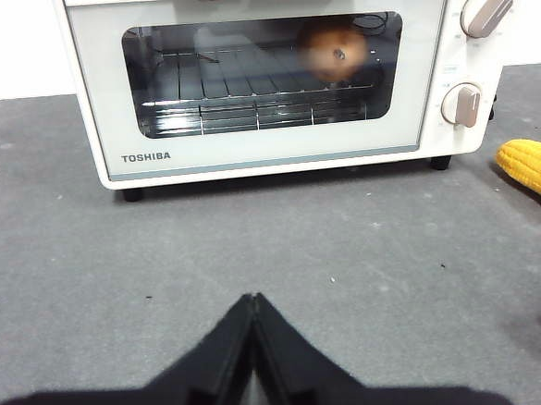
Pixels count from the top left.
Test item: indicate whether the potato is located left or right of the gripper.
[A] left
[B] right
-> B
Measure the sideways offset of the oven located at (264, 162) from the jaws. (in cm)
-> 1.0 cm right
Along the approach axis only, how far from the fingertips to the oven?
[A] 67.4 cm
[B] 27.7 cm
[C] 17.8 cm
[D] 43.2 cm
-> B
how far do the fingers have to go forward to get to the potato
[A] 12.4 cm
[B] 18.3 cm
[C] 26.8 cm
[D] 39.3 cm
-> C
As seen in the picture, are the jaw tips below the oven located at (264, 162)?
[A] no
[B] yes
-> B
